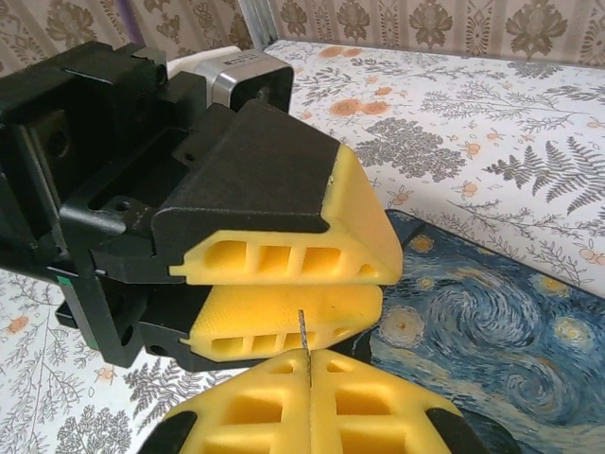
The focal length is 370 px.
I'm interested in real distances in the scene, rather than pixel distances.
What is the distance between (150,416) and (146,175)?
0.245 metres

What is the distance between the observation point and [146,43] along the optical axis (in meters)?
0.618

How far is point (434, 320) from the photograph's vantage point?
190mm

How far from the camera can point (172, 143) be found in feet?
0.360

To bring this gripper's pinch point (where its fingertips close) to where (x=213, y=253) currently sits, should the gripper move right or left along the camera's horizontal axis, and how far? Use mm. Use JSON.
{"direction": "left", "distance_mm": 24}

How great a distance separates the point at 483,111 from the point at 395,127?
9.7cm

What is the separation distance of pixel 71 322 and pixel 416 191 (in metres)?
0.308

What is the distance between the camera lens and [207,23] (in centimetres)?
68.1

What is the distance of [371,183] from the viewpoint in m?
0.378

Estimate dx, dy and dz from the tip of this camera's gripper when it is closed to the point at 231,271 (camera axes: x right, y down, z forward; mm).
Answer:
(-20, -24, -2)

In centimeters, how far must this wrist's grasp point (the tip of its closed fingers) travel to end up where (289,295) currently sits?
3.1

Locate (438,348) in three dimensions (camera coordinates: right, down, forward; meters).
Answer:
(0.065, 0.060, 0.180)

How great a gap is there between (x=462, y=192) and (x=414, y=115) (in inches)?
5.45

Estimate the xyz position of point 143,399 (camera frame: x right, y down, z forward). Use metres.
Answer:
(-0.126, 0.134, 0.284)

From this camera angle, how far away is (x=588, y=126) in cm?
35.2

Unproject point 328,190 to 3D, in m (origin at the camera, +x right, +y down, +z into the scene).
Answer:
(0.006, -0.009, 0.091)

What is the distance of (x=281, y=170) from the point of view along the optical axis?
9.2 cm

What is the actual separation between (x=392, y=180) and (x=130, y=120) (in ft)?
1.021

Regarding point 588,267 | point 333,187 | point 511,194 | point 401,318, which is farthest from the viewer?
point 511,194

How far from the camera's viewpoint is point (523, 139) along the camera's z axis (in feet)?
1.191

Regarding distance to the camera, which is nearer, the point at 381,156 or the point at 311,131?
the point at 311,131

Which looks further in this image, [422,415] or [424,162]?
[424,162]

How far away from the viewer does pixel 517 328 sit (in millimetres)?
176

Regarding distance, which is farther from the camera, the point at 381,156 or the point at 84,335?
the point at 381,156

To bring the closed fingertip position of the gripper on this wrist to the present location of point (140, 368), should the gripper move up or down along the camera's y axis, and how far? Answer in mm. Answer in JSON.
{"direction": "down", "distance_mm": 82}

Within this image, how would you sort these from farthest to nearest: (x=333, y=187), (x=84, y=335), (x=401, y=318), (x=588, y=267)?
(x=588, y=267), (x=401, y=318), (x=84, y=335), (x=333, y=187)
